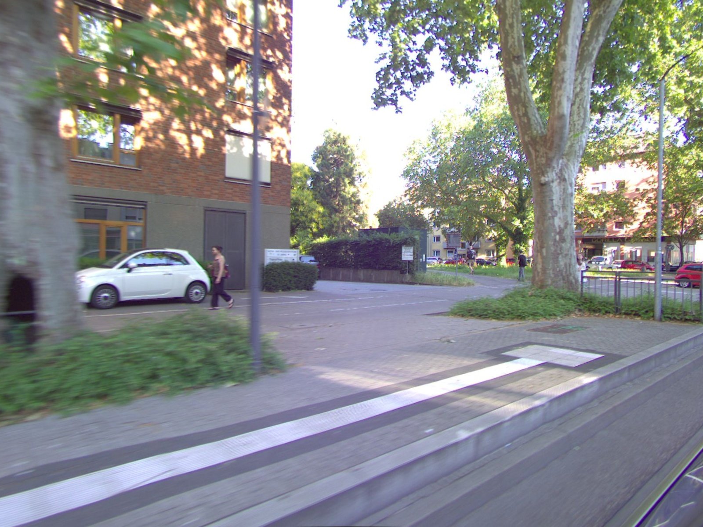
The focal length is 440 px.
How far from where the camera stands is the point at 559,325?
7795mm

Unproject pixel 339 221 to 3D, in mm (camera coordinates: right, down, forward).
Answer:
(-1237, -4308, 46014)

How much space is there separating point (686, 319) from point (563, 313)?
213cm

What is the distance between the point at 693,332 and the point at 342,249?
71.5ft

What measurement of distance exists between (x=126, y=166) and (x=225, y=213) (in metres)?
3.70

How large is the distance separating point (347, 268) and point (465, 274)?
7222 millimetres

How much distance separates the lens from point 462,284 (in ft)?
69.2

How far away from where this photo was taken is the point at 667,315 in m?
8.47

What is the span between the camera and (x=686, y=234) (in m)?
51.8

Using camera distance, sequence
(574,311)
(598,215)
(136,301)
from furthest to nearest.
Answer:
(598,215) > (136,301) > (574,311)

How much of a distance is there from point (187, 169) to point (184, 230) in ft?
7.07

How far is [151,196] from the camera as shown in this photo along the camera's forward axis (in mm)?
14955

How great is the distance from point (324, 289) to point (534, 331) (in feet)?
35.3

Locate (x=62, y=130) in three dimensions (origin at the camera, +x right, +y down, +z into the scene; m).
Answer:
(-2.74, -1.21, 4.09)

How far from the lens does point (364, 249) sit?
85.0 ft

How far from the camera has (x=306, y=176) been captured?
45.3 m

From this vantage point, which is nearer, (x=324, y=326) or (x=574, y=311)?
(x=324, y=326)

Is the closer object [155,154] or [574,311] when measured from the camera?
[574,311]

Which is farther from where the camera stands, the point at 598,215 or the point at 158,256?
the point at 598,215

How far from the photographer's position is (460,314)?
10.0m

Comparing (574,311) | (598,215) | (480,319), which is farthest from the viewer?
(598,215)

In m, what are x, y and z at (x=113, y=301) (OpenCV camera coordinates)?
(-5.90, 0.91, 10.76)

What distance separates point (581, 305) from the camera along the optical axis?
973cm
